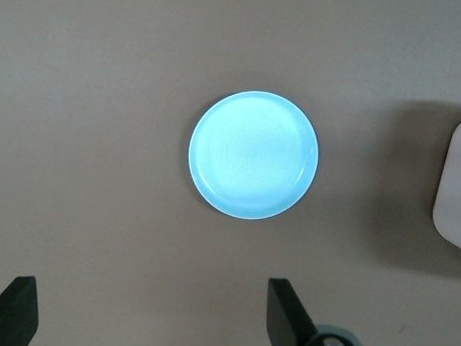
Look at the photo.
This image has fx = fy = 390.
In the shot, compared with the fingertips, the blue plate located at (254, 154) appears higher.
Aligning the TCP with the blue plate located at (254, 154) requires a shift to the right.
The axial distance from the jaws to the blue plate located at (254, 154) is 0.412 metres.
